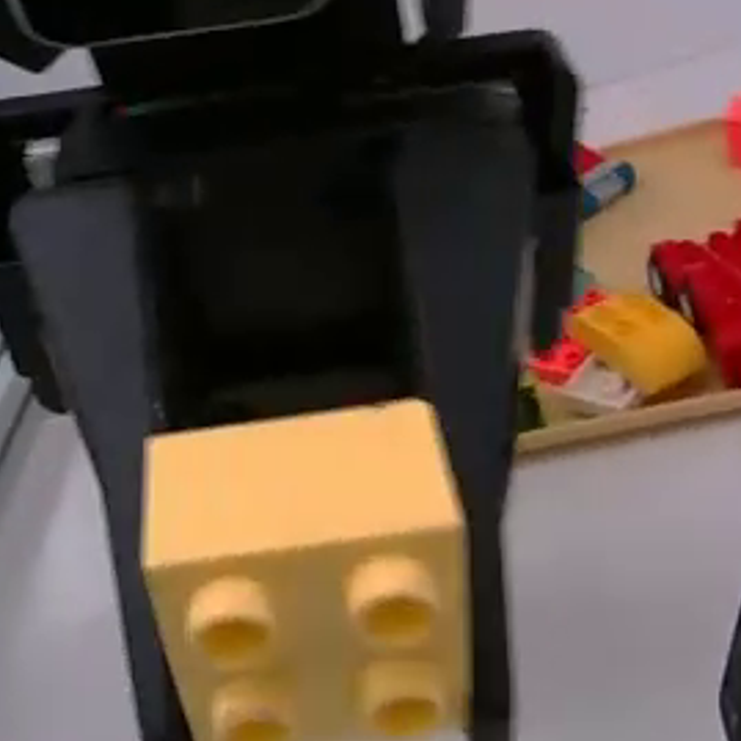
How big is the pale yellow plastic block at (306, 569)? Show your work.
Real span: about 3.4 cm
Edge pixels: (287, 419), (328, 739)
Span in the image = sqrt((328 - 287)^2 + (739 - 419)^2) = 323 px
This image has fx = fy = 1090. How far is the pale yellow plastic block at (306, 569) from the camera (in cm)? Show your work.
Distance = focal length * real span / span in the image = 1090 * 3.4 / 323 = 11.5 cm
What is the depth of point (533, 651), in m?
0.40
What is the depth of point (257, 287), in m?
0.18
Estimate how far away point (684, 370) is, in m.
0.47
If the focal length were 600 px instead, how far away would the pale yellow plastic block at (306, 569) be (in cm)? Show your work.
Distance = focal length * real span / span in the image = 600 * 3.4 / 323 = 6.3 cm
